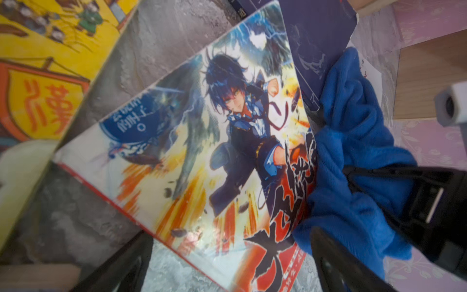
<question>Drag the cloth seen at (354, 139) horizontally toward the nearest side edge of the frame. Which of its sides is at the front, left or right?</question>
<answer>Right</answer>
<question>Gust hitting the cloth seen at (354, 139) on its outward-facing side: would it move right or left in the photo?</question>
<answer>Left</answer>
